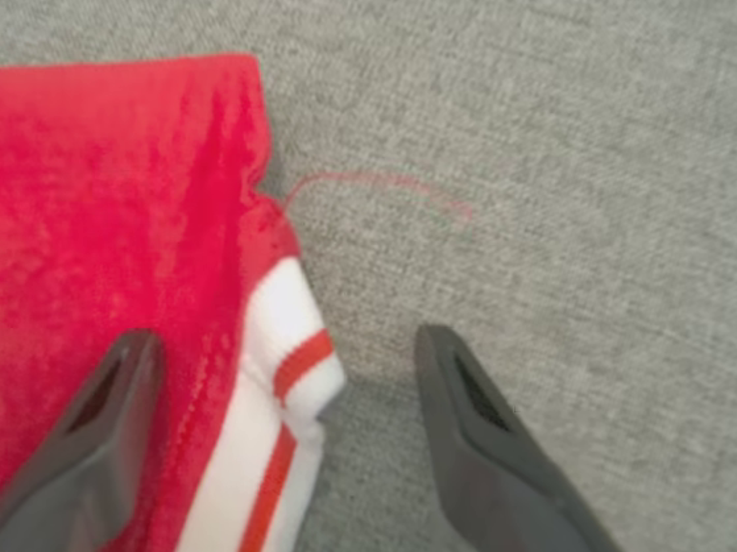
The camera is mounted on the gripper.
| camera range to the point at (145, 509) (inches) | 4 |
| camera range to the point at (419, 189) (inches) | 4 |
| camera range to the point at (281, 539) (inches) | 4 |
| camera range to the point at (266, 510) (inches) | 4 |
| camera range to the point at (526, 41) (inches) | 5 |
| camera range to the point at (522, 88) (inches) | 5 |
